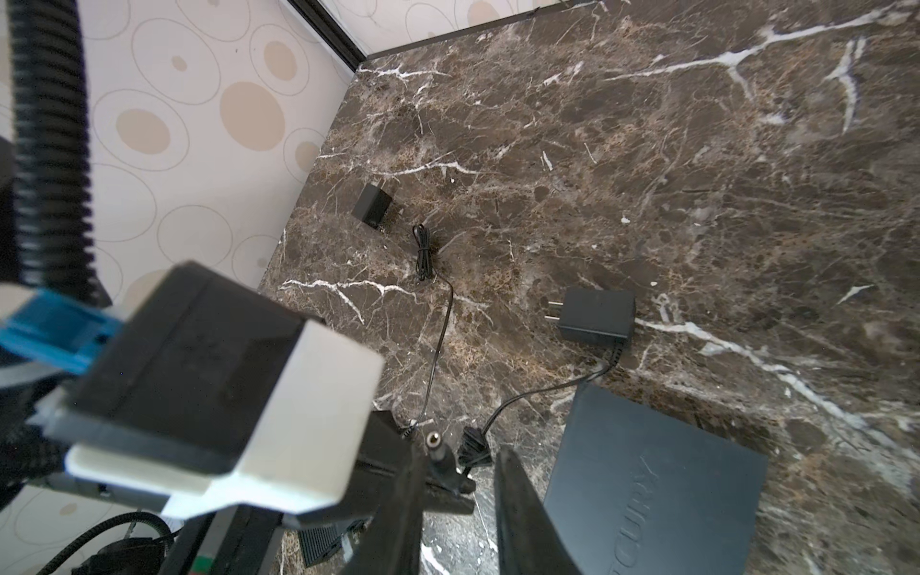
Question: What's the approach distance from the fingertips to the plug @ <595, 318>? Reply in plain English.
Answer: Only counting the approach direction, the plug @ <595, 318> is forward of the fingertip plane by 139 mm.

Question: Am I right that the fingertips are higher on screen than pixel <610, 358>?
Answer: No.

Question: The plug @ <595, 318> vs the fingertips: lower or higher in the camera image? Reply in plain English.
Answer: The plug @ <595, 318> is higher in the camera image.

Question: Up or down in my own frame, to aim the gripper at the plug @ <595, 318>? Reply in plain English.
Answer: In gripper coordinates, pointing straight at the plug @ <595, 318> requires the gripper to move down.

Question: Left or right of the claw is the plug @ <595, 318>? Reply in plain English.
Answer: To line up with the plug @ <595, 318>, the gripper must shift right.

